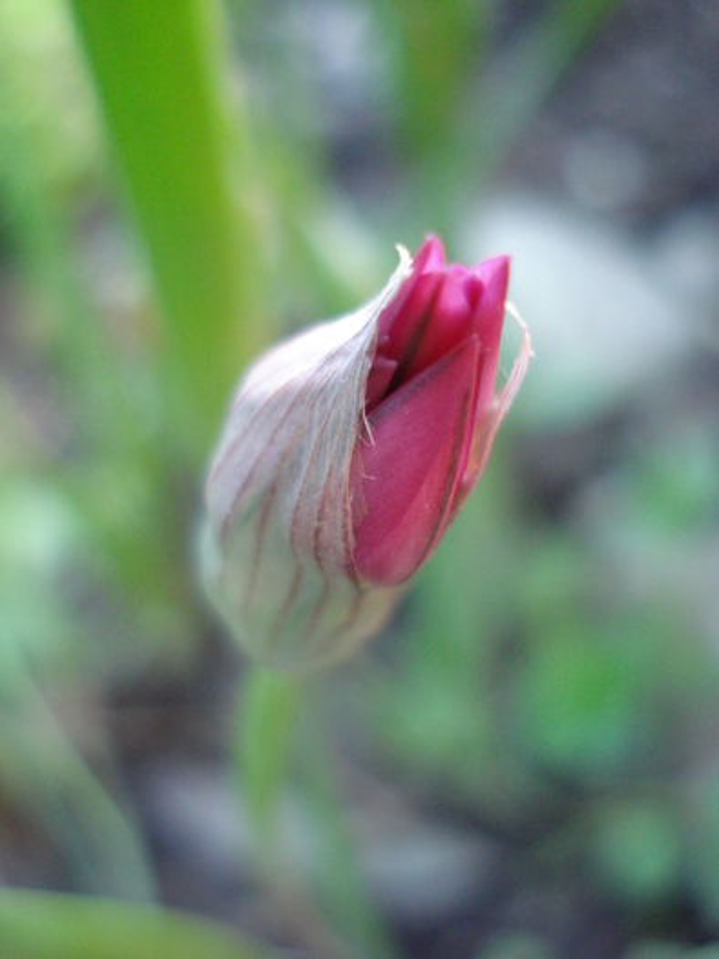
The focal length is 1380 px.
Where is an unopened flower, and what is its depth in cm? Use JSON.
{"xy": [354, 457], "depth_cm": 5.6}
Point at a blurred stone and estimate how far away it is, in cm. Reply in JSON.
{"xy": [583, 307], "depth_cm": 14.9}
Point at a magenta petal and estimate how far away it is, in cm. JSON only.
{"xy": [413, 468], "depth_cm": 5.6}
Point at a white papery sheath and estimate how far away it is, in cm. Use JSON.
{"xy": [294, 497], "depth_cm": 5.8}
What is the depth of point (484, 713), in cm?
12.0
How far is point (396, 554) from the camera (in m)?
0.06
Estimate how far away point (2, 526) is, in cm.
12.8
